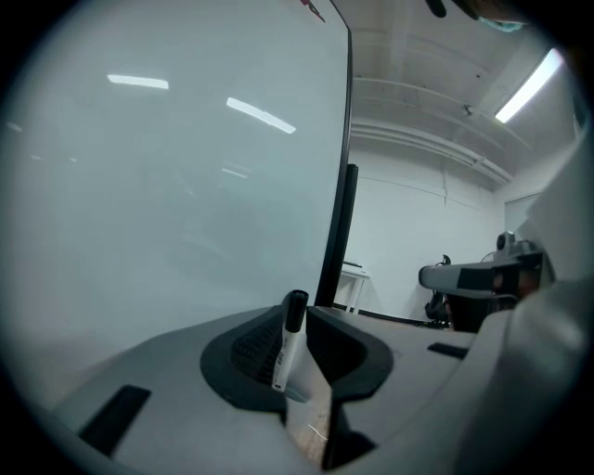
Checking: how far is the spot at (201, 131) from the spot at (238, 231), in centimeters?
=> approx 5.6 centimeters
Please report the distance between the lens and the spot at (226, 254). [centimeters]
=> Depth: 7.5 centimeters.
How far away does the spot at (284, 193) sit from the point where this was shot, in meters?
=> The spot at (284, 193) sits about 0.104 meters away.
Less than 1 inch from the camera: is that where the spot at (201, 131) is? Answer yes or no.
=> no
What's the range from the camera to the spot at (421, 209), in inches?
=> About 69.1 inches from the camera.
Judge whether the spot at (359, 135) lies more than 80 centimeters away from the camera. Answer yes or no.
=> yes
